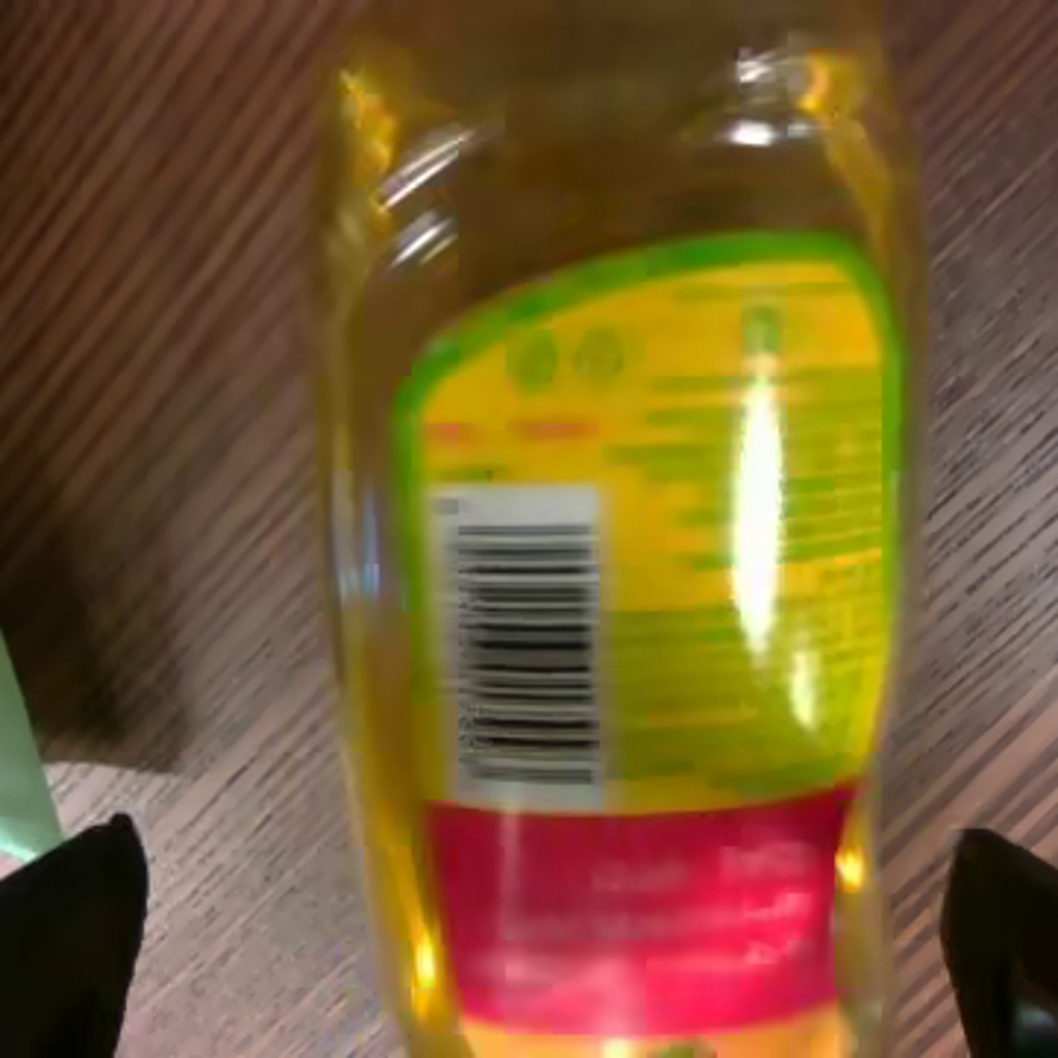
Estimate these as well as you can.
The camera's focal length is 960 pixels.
<question>the white barcode label how wide</question>
<answer>0.014 meters</answer>
<question>Please tell me how long the white barcode label is.</question>
<answer>0.030 meters</answer>
<question>Distance of the white barcode label near (515, 533) relative to the bottle near (627, 260)?</question>
<answer>0.025 meters</answer>
<question>How far does the bottle lie from the point of view of this shot?</question>
<answer>0.081 meters</answer>
